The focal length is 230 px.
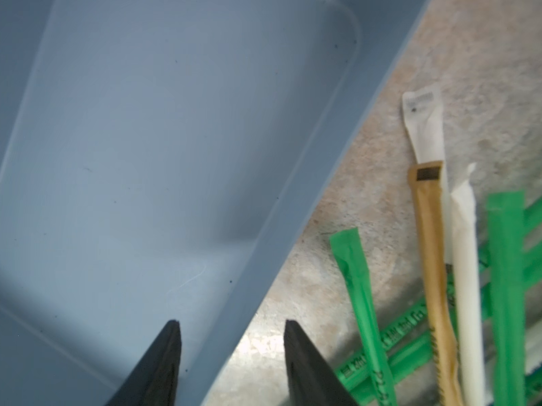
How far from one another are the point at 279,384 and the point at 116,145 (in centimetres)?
16.9

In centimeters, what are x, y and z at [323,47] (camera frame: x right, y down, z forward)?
(2.7, -7.7, 12.6)

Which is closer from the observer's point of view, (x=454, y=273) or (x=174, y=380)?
(x=174, y=380)

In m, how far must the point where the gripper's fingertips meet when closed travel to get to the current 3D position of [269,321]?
0.048

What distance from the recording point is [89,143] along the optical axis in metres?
0.127

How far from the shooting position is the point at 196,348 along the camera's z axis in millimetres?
139

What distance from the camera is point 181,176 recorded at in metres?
0.129

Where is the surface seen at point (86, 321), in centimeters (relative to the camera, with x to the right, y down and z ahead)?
(-11.9, 7.2, 13.1)

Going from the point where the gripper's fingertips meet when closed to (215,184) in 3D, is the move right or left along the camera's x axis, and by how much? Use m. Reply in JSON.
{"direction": "left", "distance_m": 0.019}

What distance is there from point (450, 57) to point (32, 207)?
0.254 meters

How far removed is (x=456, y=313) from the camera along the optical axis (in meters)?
0.124

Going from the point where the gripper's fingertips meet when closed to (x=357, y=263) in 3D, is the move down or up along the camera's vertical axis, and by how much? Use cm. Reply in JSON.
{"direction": "up", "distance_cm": 2.2}

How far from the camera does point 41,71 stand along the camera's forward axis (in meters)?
0.122

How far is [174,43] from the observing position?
0.123 m

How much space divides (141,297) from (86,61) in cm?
14.0

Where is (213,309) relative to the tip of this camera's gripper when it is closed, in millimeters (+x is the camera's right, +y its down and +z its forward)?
(-23, 11, 43)

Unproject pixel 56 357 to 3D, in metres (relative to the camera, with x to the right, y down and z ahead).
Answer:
(-0.141, 0.096, 0.130)

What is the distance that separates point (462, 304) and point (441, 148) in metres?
0.070

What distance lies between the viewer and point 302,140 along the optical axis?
0.130m

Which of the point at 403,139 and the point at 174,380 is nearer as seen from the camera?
the point at 174,380

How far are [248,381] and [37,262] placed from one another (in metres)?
0.155

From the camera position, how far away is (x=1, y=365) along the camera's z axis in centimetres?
11.5

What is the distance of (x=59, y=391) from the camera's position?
0.401 feet

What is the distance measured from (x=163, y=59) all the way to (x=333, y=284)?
0.156 meters
